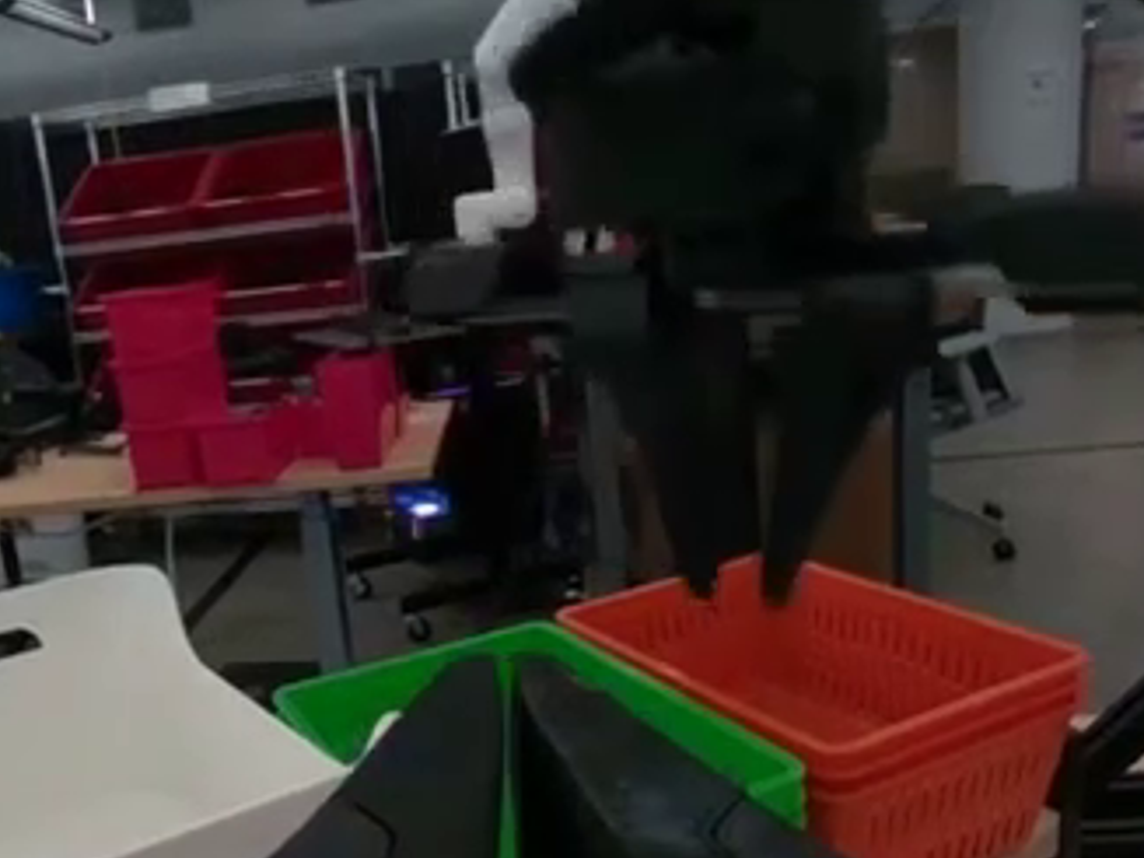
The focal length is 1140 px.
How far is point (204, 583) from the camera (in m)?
3.798
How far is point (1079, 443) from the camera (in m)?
4.185
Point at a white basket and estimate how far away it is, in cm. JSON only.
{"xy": [64, 786], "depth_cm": 38.1}
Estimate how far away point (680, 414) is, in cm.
29.5
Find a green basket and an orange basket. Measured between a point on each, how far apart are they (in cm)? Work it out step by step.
Green basket: at (334, 705), depth ≈ 41.1 cm
Orange basket: at (974, 712), depth ≈ 33.8 cm
Offset across the image ≈ 19.7 cm
Depth offset = 41.1 − 33.8 = 7.3 cm
Distance = √(offset across the image² + depth offset²) = √(19.7² + 7.3²) = 21.0 cm
